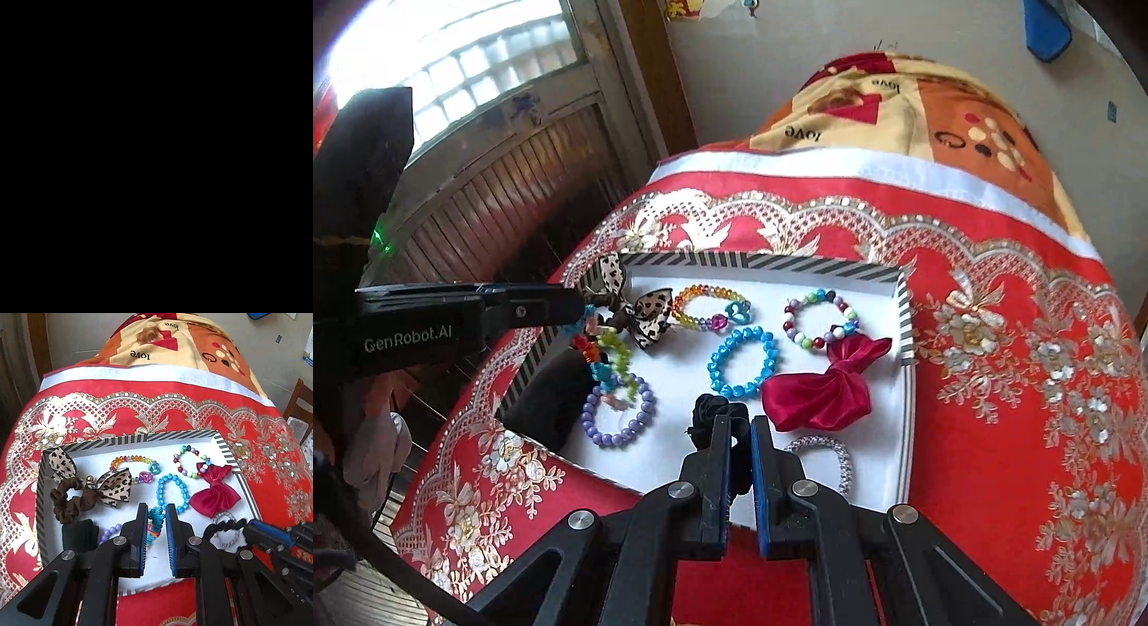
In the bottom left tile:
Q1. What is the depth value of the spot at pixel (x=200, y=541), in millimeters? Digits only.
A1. 78

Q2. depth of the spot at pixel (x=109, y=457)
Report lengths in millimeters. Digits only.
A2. 281

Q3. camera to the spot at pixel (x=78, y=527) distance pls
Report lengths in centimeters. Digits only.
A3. 19.3

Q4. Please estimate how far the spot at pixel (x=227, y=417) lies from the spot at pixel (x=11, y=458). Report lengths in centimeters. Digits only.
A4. 50.2

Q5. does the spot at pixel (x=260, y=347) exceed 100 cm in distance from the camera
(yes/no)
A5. no

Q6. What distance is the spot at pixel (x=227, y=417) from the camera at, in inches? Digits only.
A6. 15.1

